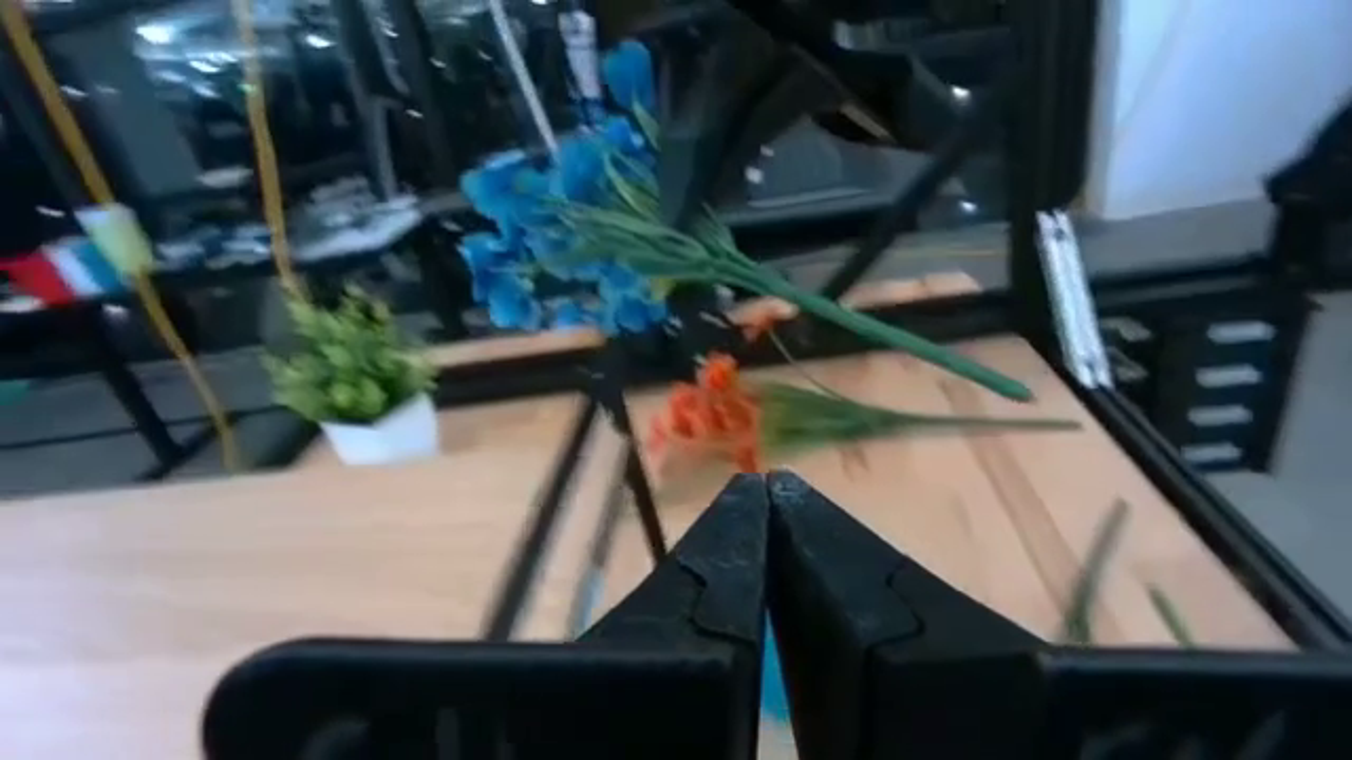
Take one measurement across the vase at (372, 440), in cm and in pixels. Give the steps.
Physical size ~ 8.7 cm
Edges: (335, 451), (436, 422)
Size in pixels = sqrt((436 - 335)**2 + (451 - 422)**2) = 105 px
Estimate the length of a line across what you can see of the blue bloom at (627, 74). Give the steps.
Physical size ~ 2.6 cm
Edges: (624, 43), (632, 110)
Size in pixels = sqrt((632 - 624)**2 + (110 - 43)**2) = 67 px
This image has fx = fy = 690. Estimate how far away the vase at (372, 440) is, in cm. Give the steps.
Depth = focal length * physical size / size in pixels = 690 * 8.7 / 105 = 57.2 cm
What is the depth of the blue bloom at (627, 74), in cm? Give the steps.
Depth = focal length * physical size / size in pixels = 690 * 2.6 / 67 = 26.8 cm
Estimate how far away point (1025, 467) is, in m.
0.48
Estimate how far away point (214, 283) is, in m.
1.98
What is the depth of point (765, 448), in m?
0.55
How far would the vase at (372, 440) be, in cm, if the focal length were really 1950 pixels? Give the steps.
Depth = focal length * physical size / size in pixels = 1950 * 8.7 / 105 = 161.6 cm
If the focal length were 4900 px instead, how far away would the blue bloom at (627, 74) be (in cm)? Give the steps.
Depth = focal length * physical size / size in pixels = 4900 * 2.6 / 67 = 190.1 cm
